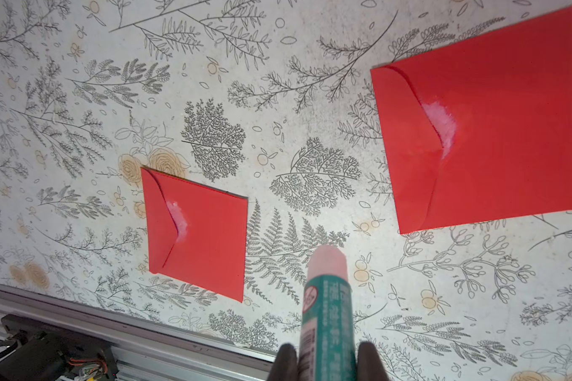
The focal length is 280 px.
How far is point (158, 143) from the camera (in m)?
0.228
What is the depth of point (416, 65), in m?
0.167
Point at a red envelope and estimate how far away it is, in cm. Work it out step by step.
Pixel: (474, 101)
Endpoints: (472, 38), (498, 218)
Size in the image = √((498 - 472)² + (218 - 38)²) = 182 px
Physical size ≈ 10.4 cm
Depth = focal length × physical size / size in the image = 280 × 10.4 / 182 = 16.0 cm
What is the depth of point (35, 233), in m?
0.293
